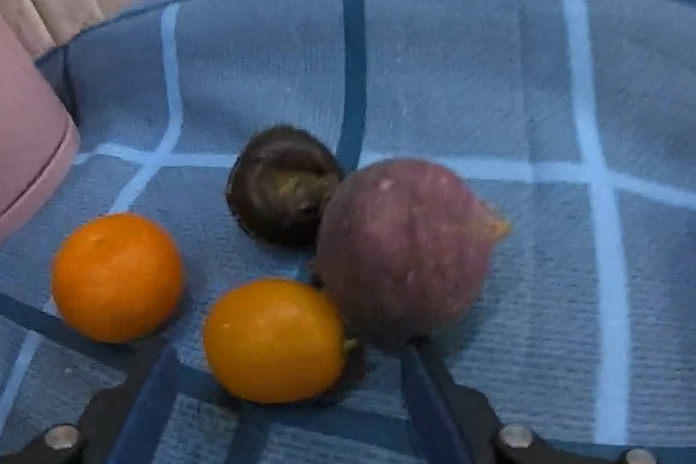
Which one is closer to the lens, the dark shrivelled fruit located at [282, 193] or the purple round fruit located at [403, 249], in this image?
purple round fruit
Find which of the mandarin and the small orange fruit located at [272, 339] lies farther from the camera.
mandarin
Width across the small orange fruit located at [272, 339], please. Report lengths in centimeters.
3.8
